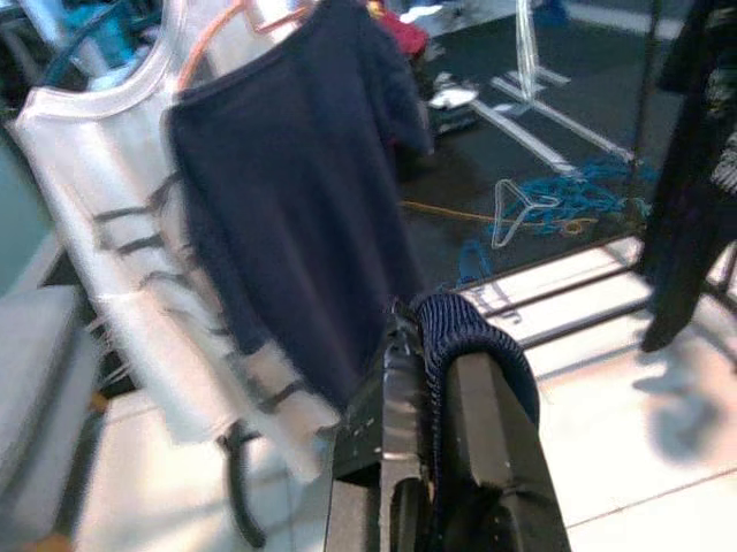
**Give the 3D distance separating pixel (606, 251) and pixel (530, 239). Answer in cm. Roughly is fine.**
distance from pixel (606, 251) to pixel (530, 239) is roughly 19 cm

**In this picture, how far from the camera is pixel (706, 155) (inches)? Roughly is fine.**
Pixel (706, 155) is at a depth of 27 in.

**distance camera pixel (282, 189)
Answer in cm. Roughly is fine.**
The estimated depth of pixel (282, 189) from the camera is 51 cm.

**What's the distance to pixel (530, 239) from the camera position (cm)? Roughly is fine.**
The camera is separated from pixel (530, 239) by 126 cm.

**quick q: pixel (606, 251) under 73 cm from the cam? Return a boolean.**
false

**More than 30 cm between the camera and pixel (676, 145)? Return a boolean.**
true

